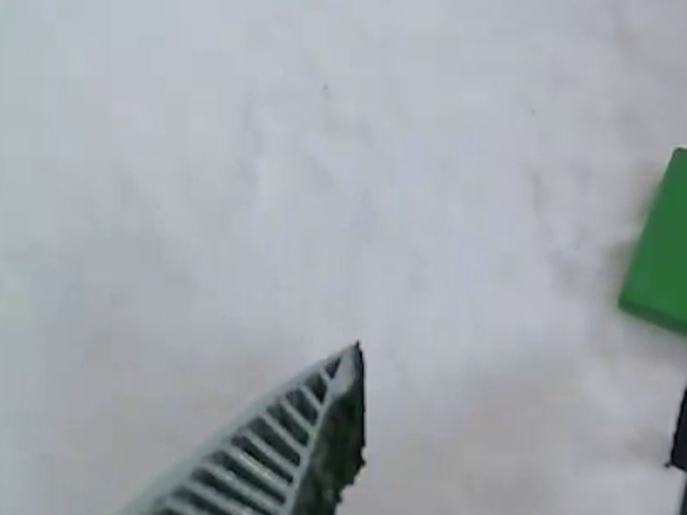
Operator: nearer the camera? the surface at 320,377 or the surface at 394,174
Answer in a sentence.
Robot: The surface at 320,377 is in front.
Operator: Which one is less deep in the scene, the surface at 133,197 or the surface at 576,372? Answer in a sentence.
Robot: That would be the surface at 576,372.
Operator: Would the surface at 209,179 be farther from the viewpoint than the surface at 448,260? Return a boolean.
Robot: True
